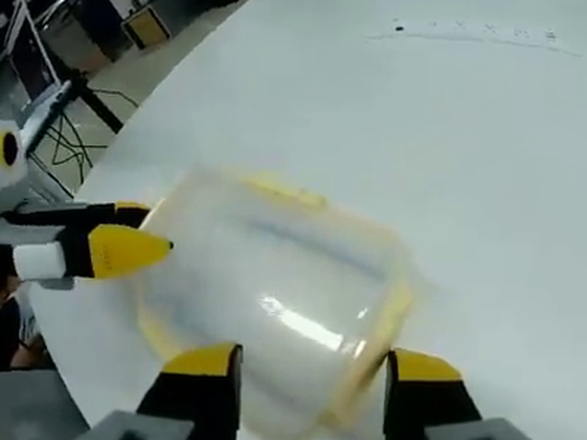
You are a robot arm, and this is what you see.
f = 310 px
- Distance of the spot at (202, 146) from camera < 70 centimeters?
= Yes.
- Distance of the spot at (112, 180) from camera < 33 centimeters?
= No.
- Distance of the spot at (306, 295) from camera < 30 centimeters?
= Yes.
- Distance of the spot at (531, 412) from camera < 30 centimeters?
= Yes.
